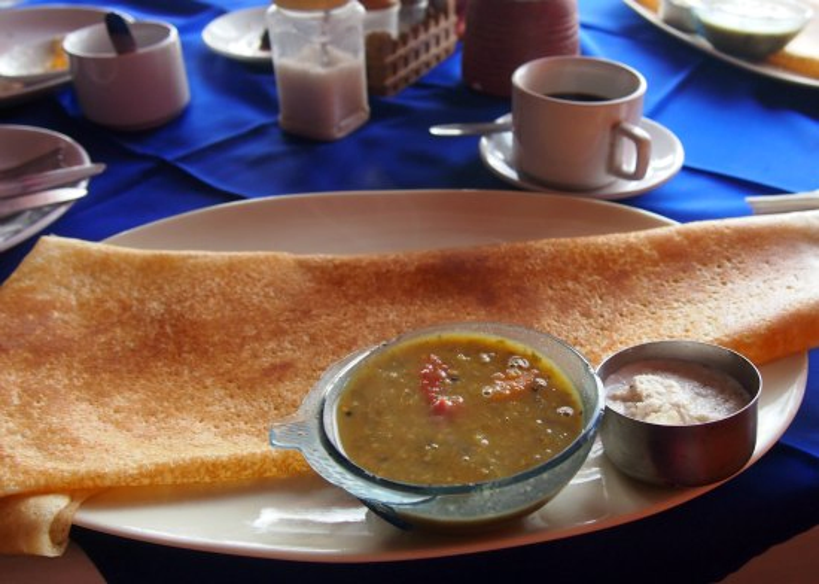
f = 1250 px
Query: Please estimate the real-world length of the white ceramic dish at (325, 507), taking its longest visible dimension. Measure in centimetres. Answer in JSON.
Result: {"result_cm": 33.3}
Query: How wide is the white coffee cup at (578, 122), so I know how far to open the claw? Measure in centimetres. Answer in JSON.
Result: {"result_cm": 8.6}
Query: What's the grasp width for the stainless steel bowl at (682, 440)? Measure in centimetres. Answer in JSON.
Result: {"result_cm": 6.5}
